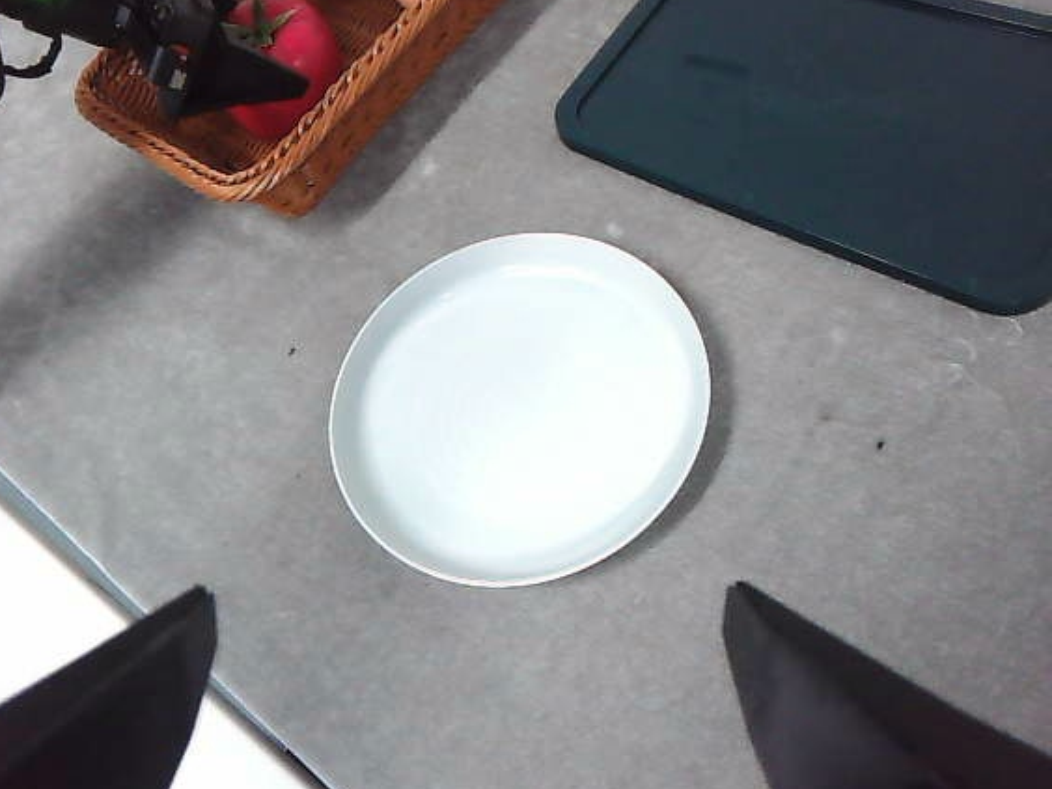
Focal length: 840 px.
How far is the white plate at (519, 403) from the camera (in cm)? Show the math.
True span ≈ 18.5 cm
Opposite edges: (331, 409), (707, 409)
Span in the image = 707 - 331 = 376 px
Depth = focal length × true span / span in the image = 840 × 18.5 / 376 = 41.3 cm
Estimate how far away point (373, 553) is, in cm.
40.6
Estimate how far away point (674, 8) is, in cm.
49.1
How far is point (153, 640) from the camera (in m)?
0.103
